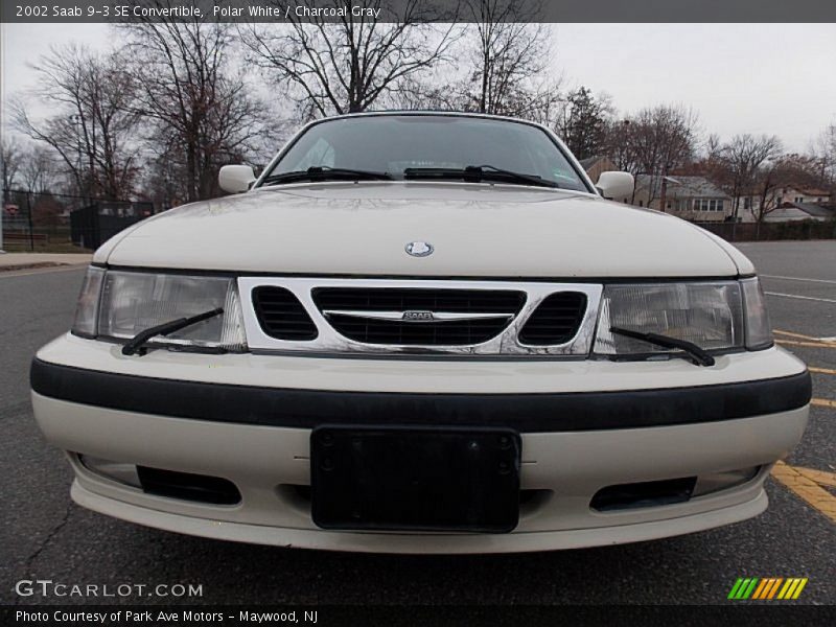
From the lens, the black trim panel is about 1.22 m away.
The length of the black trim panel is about 1.43 m.
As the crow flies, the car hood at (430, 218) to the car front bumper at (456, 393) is 0.44 m.
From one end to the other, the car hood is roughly 1.38 m.
